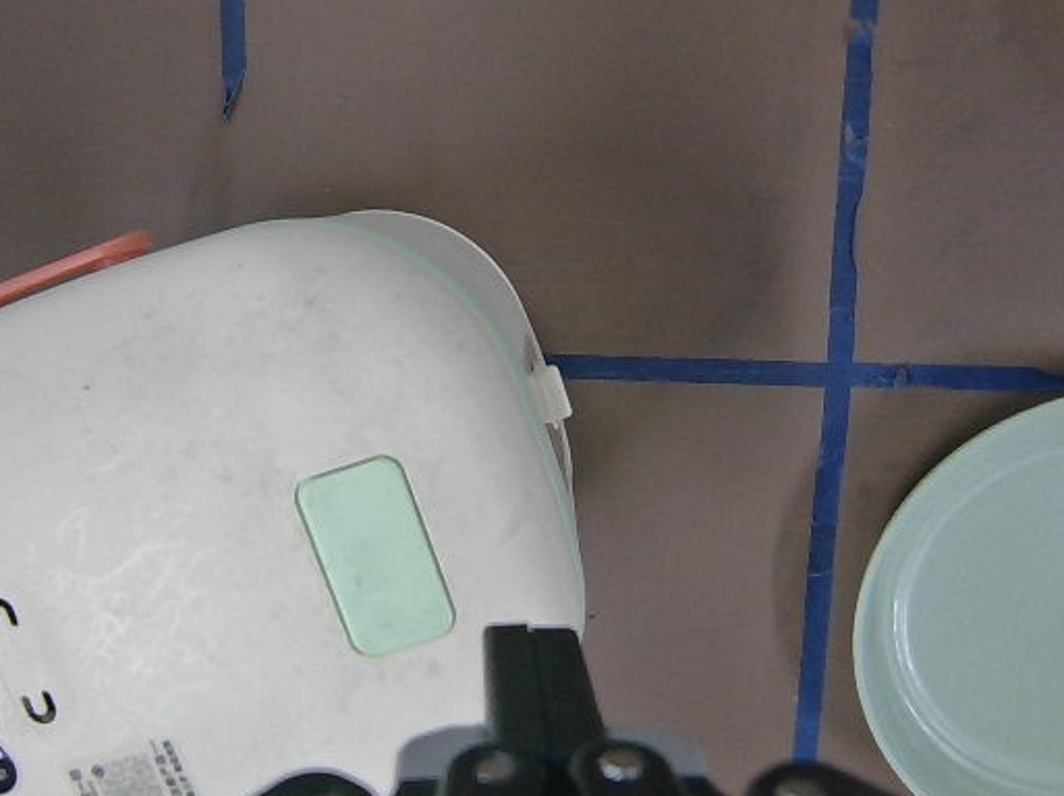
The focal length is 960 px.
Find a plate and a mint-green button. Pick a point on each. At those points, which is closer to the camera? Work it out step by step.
Plate: at (986, 616), depth ≈ 38.2 cm
Mint-green button: at (359, 508), depth ≈ 21.7 cm
Compare the depths: 21.7 < 38.2
Answer: mint-green button
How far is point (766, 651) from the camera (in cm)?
40.7
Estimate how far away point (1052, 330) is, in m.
0.37
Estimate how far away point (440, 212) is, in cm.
38.8
